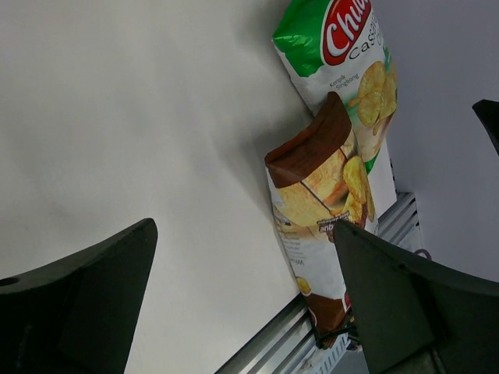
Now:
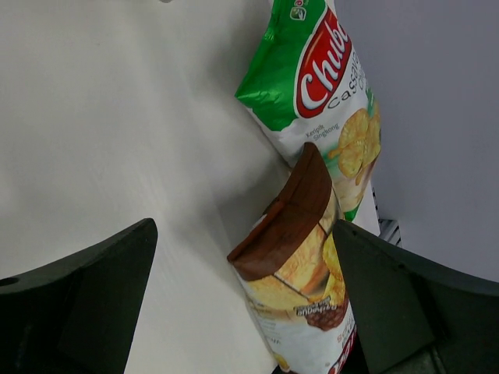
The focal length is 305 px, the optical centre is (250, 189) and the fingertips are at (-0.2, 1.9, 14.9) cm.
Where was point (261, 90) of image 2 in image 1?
[294, 33]
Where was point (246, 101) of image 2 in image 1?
[281, 43]
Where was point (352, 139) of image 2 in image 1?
[370, 88]
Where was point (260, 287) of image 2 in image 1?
[289, 195]
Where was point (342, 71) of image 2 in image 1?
[362, 24]
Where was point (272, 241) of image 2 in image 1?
[301, 155]
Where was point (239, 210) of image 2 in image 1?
[271, 146]
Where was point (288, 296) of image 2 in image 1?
[313, 207]
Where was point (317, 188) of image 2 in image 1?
[339, 125]
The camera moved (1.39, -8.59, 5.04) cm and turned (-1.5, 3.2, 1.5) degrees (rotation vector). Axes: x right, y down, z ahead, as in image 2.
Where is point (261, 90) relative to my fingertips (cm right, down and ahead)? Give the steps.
In image 1: (294, 33)
Lens distortion: small
Without the rotation = (294, 33) rotated by (1.5, -3.2, -1.5) degrees = (273, 23)
Disparity in y = 23 - 90 = -67 px
Pixels from centre = 23 - 189 = -166 px
Depth = (focal length * move down - pixels from centre * move ahead) / disparity = (305 * (-8.59) - (-166) * 5.04) / (-67) = (-2619.95 - (-836.64)) / (-67) = -1783.31 / (-67) = 26.6 cm
Right of the camera = (x - centre x) * depth / focal length = (261 - 250) * 26.6 / 305 = 1.0 cm
Down from the camera = (y - centre y) * depth / focal length = (90 - 189) * 26.6 / 305 = -8.6 cm
Offset = (right, down, depth) - fingertips = (1.0, -8.6, 26.6) - (-0.2, 1.9, 14.9) = (1.2, -10.5, 11.7) cm
Would closing now pinch that exact spot? no
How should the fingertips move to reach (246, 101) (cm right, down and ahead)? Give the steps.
In image 1: (281, 43)
Lens distortion: small
Without the rotation = (281, 43) rotated by (1.5, -3.2, -1.5) degrees = (260, 33)
Disparity in y = 33 - 101 = -68 px
Pixels from centre = 33 - 189 = -156 px
Depth = (focal length * move down - pixels from centre * move ahead) / disparity = (305 * (-8.59) - (-156) * 5.04) / (-68) = (-2619.95 - (-786.24)) / (-68) = -1833.71 / (-68) = 27.0 cm
Right of the camera = (x - centre x) * depth / focal length = (246 - 250) * 27.0 / 305 = -0.4 cm
Down from the camera = (y - centre y) * depth / focal length = (101 - 189) * 27.0 / 305 = -7.8 cm
Offset = (right, down, depth) - fingertips = (-0.4, -7.8, 27.0) - (-0.2, 1.9, 14.9) = (-0.2, -9.7, 12.1) cm
Would closing now pinch that exact spot? no
